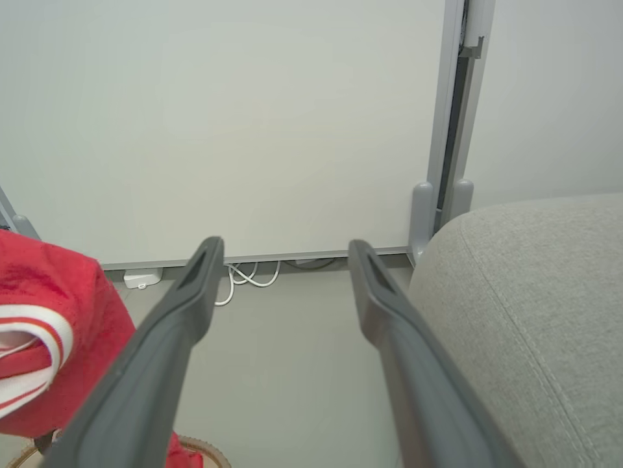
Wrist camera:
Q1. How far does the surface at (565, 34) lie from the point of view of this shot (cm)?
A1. approx. 52.4 centimetres

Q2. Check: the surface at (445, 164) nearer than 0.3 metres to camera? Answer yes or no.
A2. no

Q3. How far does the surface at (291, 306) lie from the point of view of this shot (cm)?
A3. approx. 73.6 centimetres

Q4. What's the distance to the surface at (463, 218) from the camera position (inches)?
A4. approx. 15.6 inches

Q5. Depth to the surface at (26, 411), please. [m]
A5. approx. 0.149 metres

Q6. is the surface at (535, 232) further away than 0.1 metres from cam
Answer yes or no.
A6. yes

